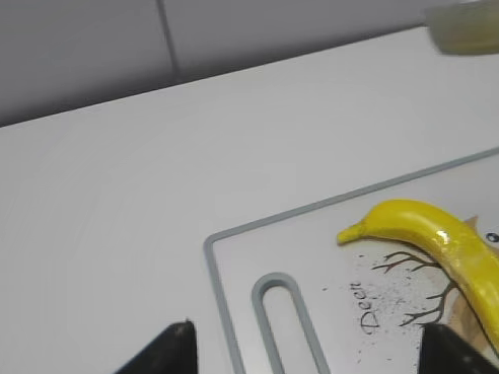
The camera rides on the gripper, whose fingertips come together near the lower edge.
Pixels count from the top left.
Input: What is the lateral distance, with direction, from the gripper tips to the banana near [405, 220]? Answer in inches.
Output: Right by 3.3 inches
Input: Is the gripper going to be short of the banana even after moving 5.7 inches in the direction it points? Write 1 for yes and 0 for no.
Output: 1
